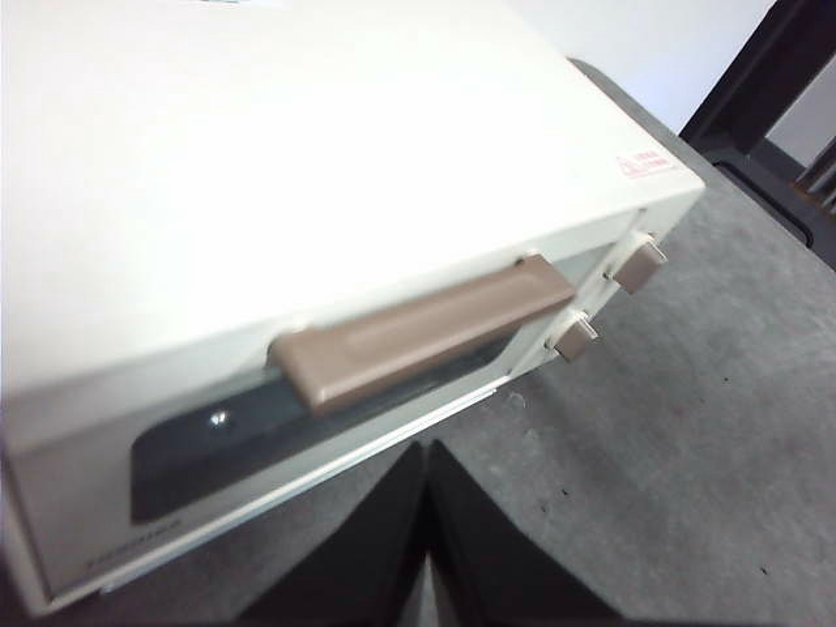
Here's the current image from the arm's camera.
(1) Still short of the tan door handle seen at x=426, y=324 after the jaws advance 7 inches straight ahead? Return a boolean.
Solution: false
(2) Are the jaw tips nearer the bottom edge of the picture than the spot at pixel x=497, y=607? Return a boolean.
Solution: false
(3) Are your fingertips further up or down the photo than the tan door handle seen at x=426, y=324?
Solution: down
